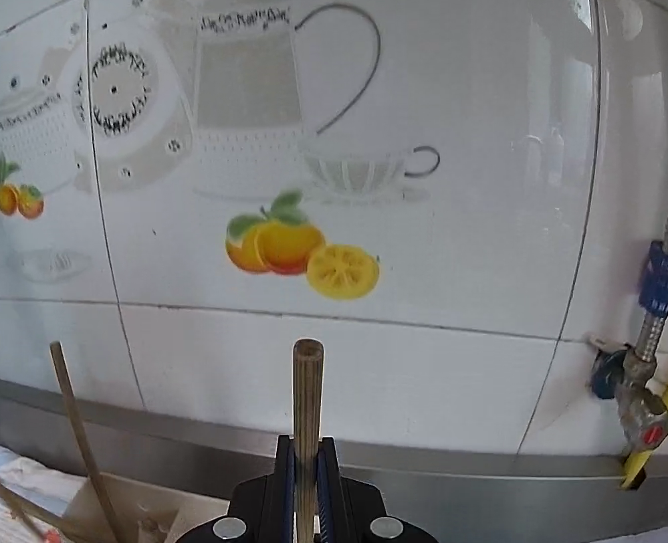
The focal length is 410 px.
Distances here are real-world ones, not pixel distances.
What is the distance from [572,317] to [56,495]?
0.51 m

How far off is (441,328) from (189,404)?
0.699 ft

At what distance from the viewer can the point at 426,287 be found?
256 mm

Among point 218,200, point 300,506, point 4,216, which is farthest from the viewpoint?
point 4,216

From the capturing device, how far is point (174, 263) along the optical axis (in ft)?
0.89

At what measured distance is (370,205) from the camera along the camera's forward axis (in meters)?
0.24

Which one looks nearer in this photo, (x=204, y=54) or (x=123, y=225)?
(x=204, y=54)

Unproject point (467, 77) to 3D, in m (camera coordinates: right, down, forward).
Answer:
(0.077, -0.113, 0.209)

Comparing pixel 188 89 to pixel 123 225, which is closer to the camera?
pixel 188 89

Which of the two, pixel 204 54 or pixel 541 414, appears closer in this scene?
pixel 204 54

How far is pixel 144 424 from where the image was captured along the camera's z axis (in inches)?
12.30

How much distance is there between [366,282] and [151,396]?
0.701 feet

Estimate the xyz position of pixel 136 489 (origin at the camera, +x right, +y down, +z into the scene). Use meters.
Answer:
(-0.130, 0.140, 0.219)

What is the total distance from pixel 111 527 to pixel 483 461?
28.5 cm

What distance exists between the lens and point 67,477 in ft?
1.06

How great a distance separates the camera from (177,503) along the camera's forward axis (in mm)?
217

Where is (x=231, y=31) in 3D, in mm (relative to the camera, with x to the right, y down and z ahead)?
(-57, -149, 214)

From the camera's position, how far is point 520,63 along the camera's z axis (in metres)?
0.20

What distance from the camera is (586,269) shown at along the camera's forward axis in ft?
0.77

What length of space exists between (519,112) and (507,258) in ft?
0.30

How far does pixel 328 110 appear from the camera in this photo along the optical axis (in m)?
0.23

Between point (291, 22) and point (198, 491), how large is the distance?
14.63 inches

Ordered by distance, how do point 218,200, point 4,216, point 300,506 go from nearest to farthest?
1. point 300,506
2. point 218,200
3. point 4,216
